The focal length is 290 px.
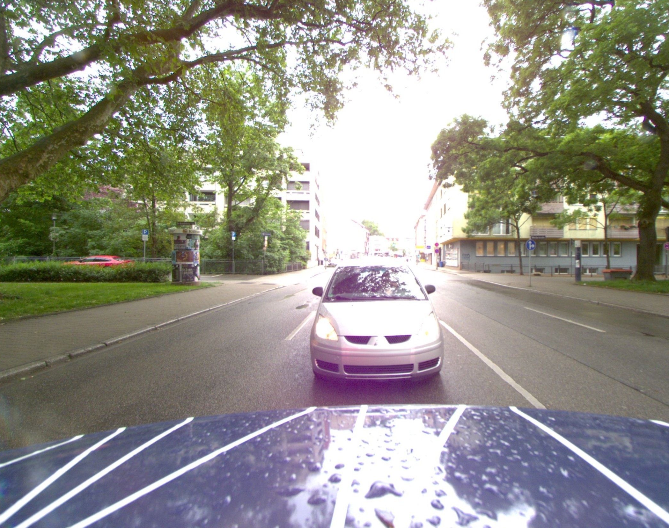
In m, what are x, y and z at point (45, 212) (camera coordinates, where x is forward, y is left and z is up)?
(28.17, 24.80, 4.53)

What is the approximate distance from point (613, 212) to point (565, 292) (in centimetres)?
2255

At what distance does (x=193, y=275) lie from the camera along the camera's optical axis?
15.0m

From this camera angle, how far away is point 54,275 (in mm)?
17566

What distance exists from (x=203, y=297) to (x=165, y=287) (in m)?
3.15

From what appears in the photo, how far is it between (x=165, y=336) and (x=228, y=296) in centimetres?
590

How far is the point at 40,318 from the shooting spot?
7.85m

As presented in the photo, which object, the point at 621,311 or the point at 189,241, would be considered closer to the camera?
the point at 621,311

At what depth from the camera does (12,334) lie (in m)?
6.81

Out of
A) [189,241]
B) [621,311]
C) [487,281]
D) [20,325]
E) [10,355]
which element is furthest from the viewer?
[487,281]

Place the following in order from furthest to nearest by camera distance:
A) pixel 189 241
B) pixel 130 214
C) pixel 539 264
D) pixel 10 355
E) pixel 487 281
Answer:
pixel 539 264 > pixel 130 214 > pixel 487 281 > pixel 189 241 > pixel 10 355

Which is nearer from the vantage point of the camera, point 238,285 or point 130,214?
point 238,285

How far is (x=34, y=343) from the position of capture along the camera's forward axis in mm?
6258

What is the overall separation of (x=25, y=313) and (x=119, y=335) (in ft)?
10.5

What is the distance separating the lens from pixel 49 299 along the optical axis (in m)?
9.66

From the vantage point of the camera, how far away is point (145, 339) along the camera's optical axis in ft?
22.4

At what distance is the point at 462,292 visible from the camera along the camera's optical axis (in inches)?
511

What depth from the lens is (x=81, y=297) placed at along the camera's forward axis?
10.5 metres

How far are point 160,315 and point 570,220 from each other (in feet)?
110

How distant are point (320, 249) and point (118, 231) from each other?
126 feet

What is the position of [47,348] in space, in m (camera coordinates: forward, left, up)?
(5.99, 5.21, -1.55)

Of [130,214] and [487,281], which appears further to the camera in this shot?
[130,214]

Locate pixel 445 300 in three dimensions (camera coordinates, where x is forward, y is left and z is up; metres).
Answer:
(10.55, -4.25, -1.39)
